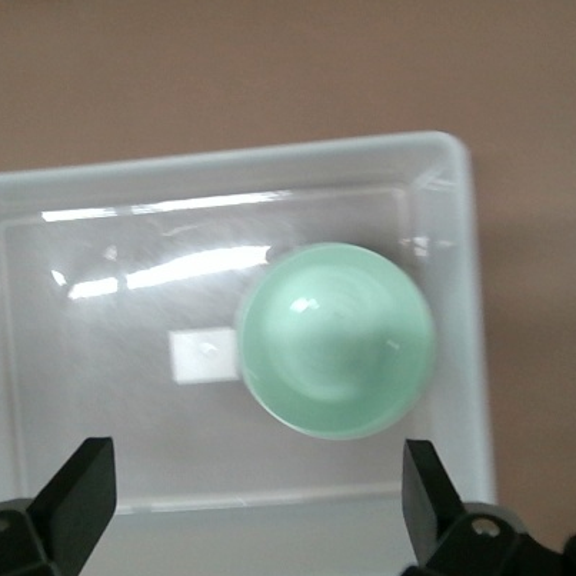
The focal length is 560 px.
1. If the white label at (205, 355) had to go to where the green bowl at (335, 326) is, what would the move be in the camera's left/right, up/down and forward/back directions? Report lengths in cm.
9.2 centimeters to the right, then 2.1 centimeters up, then 0.5 centimeters back
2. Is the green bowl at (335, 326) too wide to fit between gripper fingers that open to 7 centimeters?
Yes
